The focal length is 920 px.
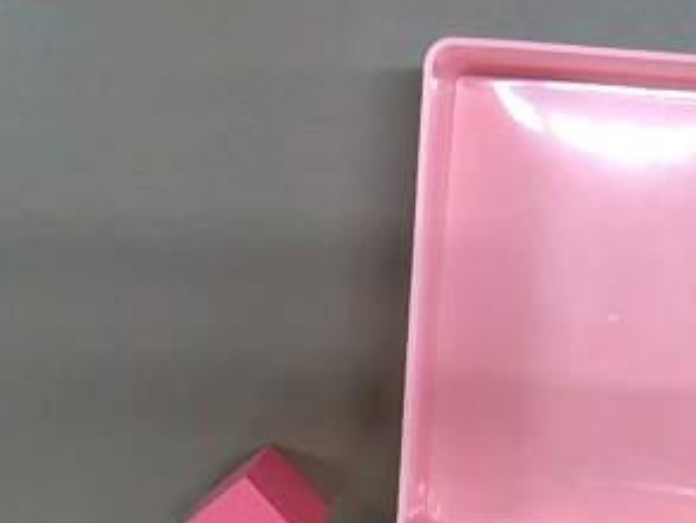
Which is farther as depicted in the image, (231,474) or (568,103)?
(231,474)

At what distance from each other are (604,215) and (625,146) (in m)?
0.04

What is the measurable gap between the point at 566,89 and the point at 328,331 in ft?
0.71

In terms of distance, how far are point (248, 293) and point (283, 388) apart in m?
0.07

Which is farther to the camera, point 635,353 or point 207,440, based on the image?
point 207,440

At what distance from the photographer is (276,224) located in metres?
0.60

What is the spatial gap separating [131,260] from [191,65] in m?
0.13

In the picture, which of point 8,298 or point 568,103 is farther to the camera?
point 8,298

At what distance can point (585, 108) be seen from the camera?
554mm

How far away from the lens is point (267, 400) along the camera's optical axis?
0.62 metres

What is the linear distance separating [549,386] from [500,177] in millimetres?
139

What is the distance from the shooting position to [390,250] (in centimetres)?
59.2

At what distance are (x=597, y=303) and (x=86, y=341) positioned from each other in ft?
1.11

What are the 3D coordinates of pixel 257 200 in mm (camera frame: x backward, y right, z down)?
(-603, -56, -38)

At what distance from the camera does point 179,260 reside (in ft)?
2.03

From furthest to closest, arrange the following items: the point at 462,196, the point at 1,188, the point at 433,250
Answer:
1. the point at 1,188
2. the point at 462,196
3. the point at 433,250

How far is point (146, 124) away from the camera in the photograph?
23.94 inches

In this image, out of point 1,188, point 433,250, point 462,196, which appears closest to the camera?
point 433,250

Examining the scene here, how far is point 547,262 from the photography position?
57.3cm

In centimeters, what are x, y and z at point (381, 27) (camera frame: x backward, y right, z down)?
(-57.2, 2.2, -14.4)

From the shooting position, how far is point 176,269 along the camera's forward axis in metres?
0.62

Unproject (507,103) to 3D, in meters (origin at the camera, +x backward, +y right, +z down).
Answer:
(-0.563, 0.099, -0.098)

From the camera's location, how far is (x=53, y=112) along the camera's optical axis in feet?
2.03
